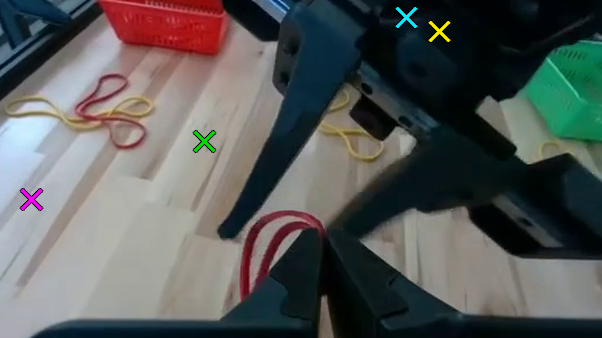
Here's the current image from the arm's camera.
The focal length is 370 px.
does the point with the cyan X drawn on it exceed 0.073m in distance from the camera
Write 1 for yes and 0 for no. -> 1
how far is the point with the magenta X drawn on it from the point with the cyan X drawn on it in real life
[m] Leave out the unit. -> 0.310
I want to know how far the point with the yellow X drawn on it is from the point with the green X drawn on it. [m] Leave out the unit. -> 0.276
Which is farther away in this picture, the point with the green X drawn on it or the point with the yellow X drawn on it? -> point with the green X drawn on it
